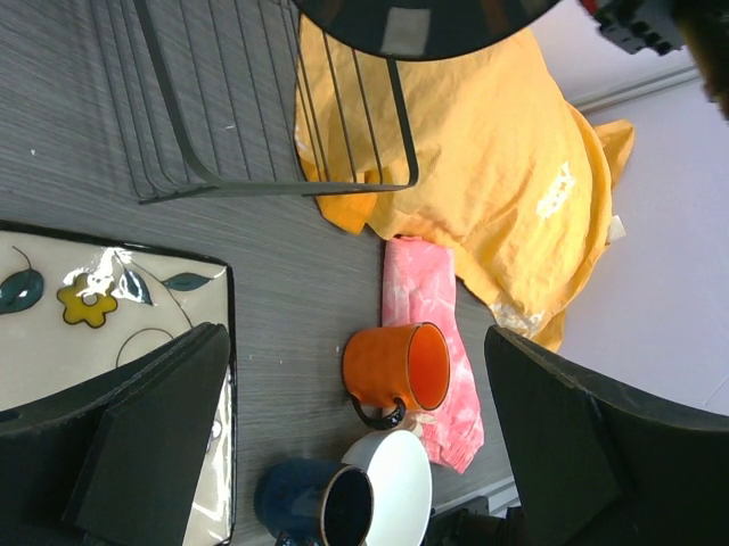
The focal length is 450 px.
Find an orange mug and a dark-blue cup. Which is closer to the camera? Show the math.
Orange mug: pixel (395, 366), depth: about 43.7 cm
Dark-blue cup: pixel (310, 501), depth: about 32.6 cm
Depths: 32.6 < 43.7
Closer to the camera: dark-blue cup
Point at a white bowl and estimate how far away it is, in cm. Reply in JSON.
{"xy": [393, 457], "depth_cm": 42.6}
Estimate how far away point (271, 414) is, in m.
0.389
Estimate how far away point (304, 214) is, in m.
0.459
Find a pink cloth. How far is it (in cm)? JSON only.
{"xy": [418, 278], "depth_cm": 55.7}
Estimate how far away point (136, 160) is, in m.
0.320
